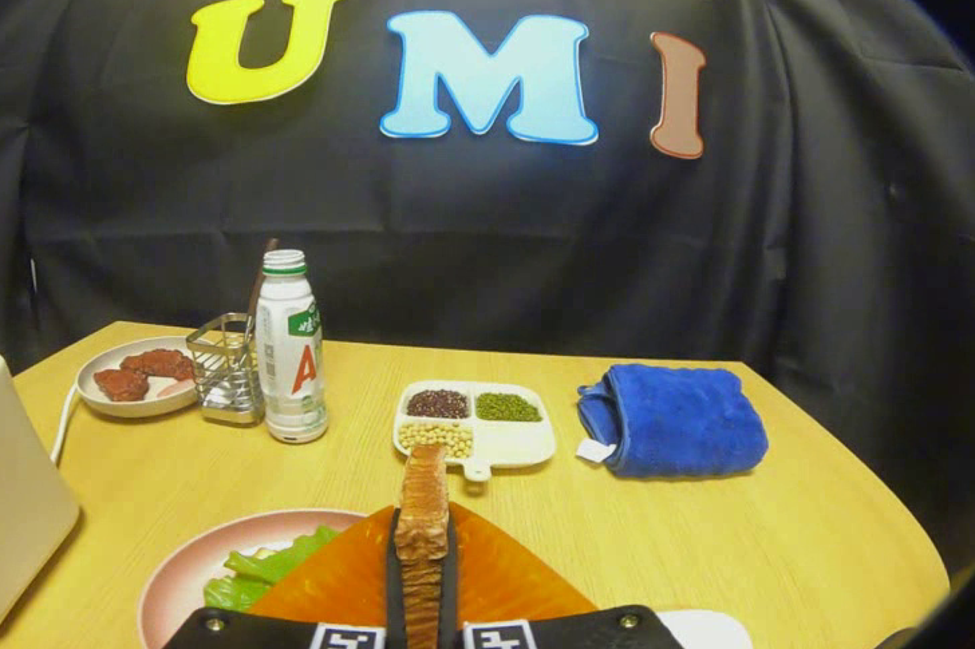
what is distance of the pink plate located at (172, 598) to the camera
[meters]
0.182
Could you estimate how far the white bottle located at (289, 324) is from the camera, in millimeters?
346
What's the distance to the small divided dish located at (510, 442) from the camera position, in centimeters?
39.6
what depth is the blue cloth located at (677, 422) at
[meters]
0.354
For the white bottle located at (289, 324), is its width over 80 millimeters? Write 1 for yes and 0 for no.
0
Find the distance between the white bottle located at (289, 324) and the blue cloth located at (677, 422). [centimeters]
35.9
